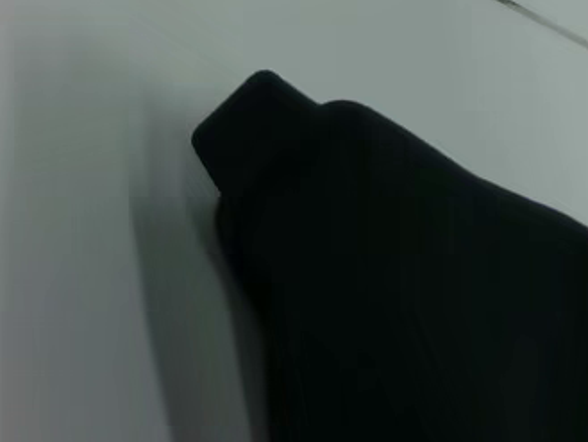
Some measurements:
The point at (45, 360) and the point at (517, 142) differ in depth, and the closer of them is the point at (45, 360).
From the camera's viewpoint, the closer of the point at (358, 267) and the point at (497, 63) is the point at (358, 267).
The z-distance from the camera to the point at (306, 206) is 24.2cm.
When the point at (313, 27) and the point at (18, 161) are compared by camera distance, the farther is the point at (313, 27).
